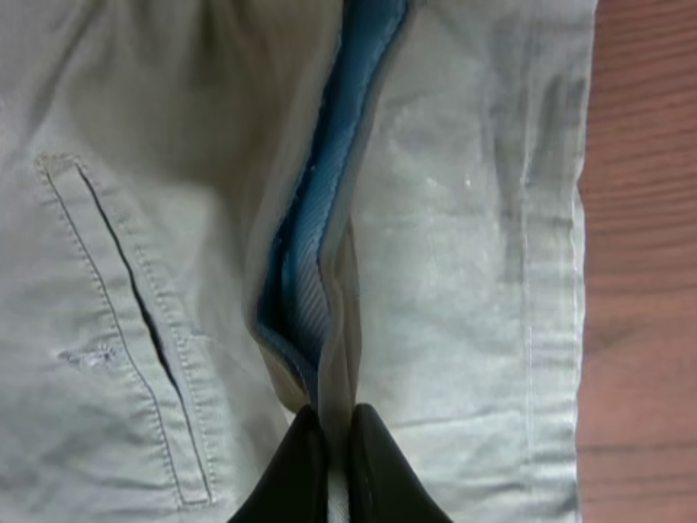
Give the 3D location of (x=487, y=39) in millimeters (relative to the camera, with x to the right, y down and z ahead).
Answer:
(49, -78, 166)

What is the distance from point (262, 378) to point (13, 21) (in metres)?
0.16

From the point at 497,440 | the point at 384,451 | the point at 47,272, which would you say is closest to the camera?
the point at 384,451

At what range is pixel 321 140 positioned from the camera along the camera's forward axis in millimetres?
169

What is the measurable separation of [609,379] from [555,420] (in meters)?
0.03

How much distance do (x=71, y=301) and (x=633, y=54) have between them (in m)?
0.24

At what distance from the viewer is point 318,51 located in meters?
0.16

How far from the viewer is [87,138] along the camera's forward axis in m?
0.18

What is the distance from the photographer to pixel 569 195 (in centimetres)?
18.4

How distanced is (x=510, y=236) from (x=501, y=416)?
83 mm

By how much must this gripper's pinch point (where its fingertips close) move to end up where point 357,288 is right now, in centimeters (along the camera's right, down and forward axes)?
(0.7, -2.3, 9.4)

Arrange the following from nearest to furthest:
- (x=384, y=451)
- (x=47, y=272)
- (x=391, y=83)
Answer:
1. (x=384, y=451)
2. (x=391, y=83)
3. (x=47, y=272)

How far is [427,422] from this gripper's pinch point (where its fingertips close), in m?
0.13

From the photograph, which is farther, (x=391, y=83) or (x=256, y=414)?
(x=256, y=414)

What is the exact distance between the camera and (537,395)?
211 mm

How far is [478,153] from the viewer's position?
17.9 centimetres

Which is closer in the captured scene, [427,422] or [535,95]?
[535,95]

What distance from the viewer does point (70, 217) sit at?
0.18 metres

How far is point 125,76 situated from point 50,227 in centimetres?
6.9

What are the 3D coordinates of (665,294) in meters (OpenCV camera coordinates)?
(0.131, 0.014, 0.197)

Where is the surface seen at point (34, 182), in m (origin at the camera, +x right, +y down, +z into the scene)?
(-0.124, -0.031, 0.181)

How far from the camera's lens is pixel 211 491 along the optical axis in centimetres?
21.6

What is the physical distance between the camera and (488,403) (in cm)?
21.0

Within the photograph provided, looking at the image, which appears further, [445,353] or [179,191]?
[445,353]

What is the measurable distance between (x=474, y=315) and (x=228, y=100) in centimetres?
12.9

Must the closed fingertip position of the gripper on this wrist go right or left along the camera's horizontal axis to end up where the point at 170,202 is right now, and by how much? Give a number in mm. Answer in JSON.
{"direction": "left", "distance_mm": 67}

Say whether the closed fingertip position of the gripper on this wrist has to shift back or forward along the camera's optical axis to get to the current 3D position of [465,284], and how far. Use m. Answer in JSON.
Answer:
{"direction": "forward", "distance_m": 0.099}
